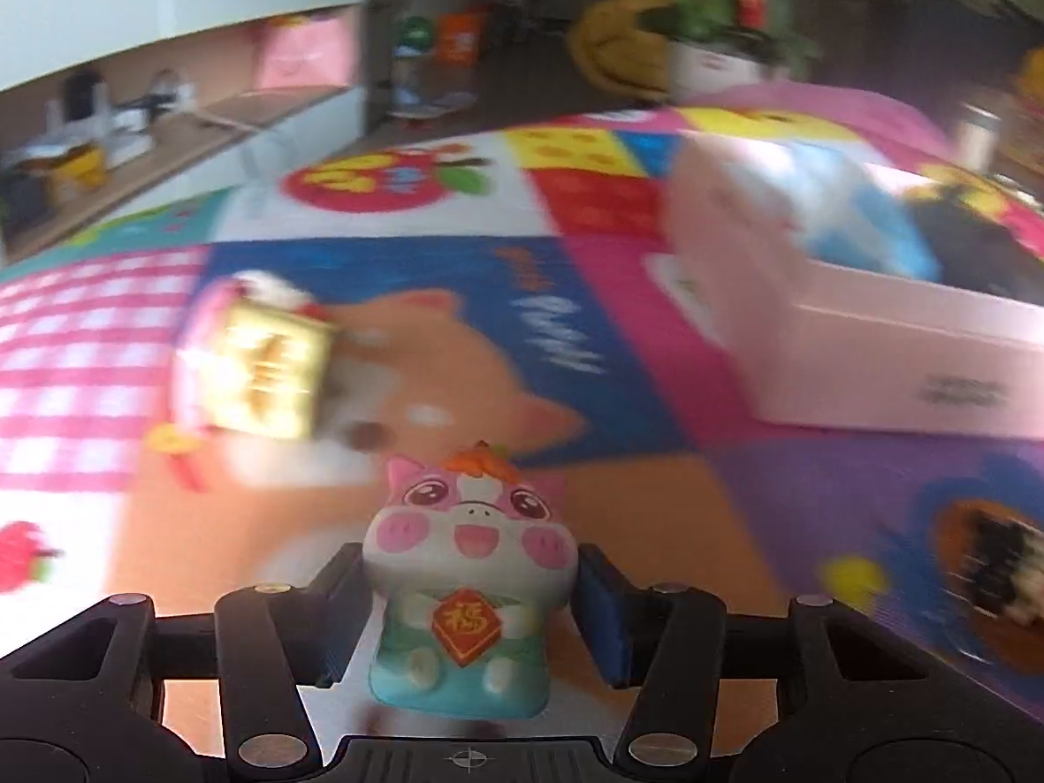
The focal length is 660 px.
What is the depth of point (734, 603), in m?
0.173
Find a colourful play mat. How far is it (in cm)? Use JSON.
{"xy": [775, 523], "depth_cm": 19.7}
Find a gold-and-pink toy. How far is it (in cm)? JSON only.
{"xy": [267, 364], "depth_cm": 19.8}
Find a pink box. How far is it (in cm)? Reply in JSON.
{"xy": [908, 338], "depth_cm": 20.9}
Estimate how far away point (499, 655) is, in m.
0.122
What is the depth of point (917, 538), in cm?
19.0
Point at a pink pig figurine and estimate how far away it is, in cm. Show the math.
Location: (470, 576)
Opposite edges: (375, 585), (573, 585)
Size in pixels = 573 − 375 = 198 px
Physical size ≈ 3.9 cm
Distance = focal length × physical size / size in pixels = 660 × 3.9 / 198 = 13.0 cm
